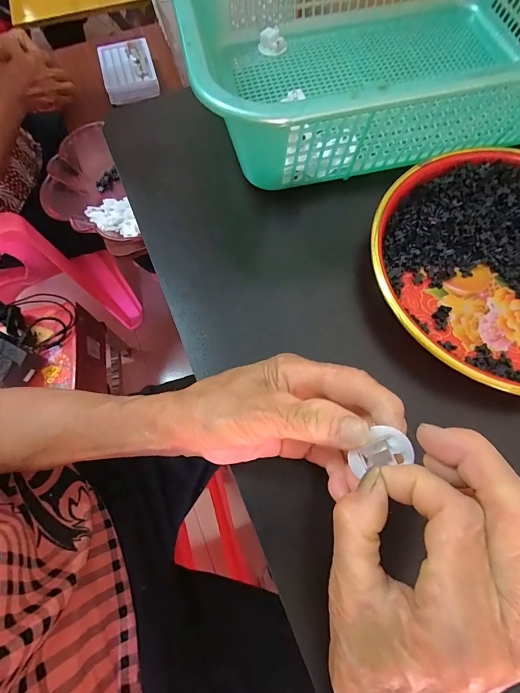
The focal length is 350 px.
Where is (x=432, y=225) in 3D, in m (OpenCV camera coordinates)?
(0.141, -0.099, 0.284)

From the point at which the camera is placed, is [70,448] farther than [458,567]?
Yes

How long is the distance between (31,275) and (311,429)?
0.93 metres

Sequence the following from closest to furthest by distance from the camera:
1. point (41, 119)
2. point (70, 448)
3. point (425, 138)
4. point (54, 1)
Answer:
1. point (70, 448)
2. point (425, 138)
3. point (41, 119)
4. point (54, 1)

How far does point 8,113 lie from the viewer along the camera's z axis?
68.6cm

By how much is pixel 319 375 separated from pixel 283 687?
0.39 metres

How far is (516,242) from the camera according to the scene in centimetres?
28.8

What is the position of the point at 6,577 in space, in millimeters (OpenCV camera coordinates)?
(-164, 150, 225)

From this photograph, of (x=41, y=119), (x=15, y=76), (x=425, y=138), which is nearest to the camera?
(x=425, y=138)

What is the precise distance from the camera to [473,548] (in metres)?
0.13

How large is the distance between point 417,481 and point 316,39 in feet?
1.62

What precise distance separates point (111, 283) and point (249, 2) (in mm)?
754

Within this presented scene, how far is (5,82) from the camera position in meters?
0.73

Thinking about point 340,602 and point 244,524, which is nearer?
point 340,602

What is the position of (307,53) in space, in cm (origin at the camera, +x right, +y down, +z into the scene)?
(5.6, -35.0, 41.6)

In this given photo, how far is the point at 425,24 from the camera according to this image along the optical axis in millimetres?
417

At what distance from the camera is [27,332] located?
0.71m

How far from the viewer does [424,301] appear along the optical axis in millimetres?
281

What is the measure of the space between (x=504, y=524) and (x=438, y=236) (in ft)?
0.74

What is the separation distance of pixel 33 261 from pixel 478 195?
85.2 centimetres

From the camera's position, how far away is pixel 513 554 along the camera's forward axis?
0.13 m

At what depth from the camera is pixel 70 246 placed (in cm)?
82.1

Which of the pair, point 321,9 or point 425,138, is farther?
point 321,9
